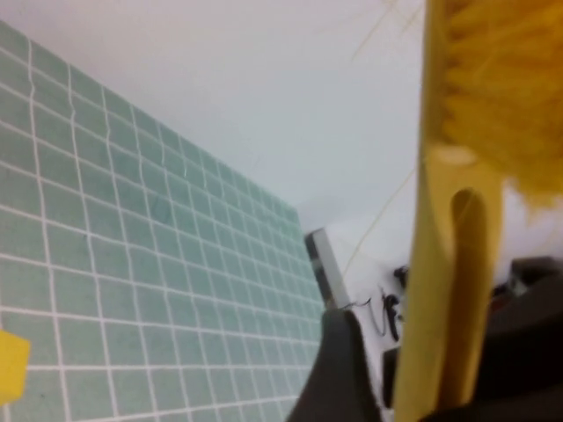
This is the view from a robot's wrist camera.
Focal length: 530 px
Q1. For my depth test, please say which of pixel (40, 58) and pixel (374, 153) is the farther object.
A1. Probably pixel (374, 153).

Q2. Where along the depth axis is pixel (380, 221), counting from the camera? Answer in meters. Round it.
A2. Depth: 1.12 m.

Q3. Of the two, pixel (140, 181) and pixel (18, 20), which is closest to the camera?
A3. Pixel (18, 20), I think.

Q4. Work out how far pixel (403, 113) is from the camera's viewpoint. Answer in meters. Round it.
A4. Maybe 0.87 m.

